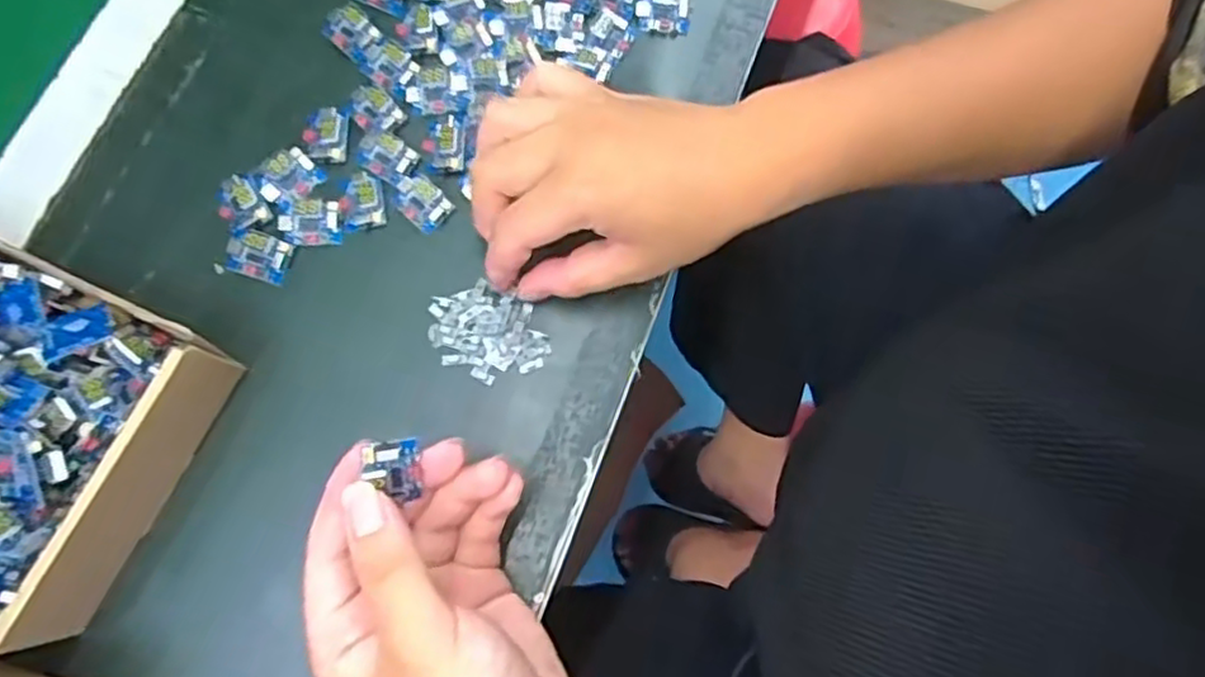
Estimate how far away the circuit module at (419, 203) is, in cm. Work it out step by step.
Endpoints: (398, 179), (443, 224)
True size ≈ 3.3 cm
Size in the image = √((443 - 398)² + (224 - 179)²) = 64 px
Focal length ≈ 770 px
Distance from the camera = focal length · true size / size in the image = 770 · 3.3 / 64 = 39.7 cm
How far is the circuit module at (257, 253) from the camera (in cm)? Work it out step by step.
Endpoints: (226, 245), (292, 264)
True size ≈ 3.4 cm
Size in the image = √((292 - 226)² + (264 - 245)²) = 69 px
Distance from the camera = focal length · true size / size in the image = 770 · 3.4 / 69 = 37.9 cm
